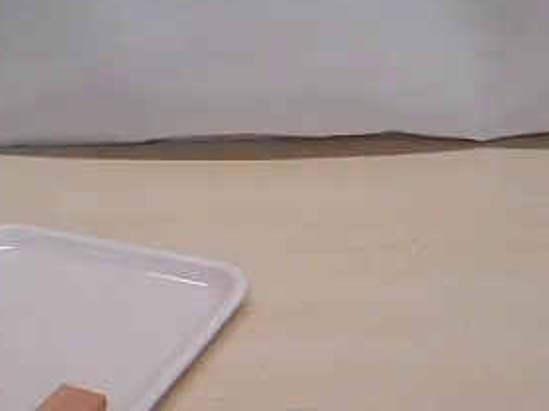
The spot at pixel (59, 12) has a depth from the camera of 67.2 cm.
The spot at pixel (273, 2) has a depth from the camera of 65.4 cm.
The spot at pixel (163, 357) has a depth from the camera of 48.5 cm.
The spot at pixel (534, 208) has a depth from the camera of 61.1 cm.
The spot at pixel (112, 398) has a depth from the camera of 45.6 cm.
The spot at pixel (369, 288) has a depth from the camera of 53.7 cm.
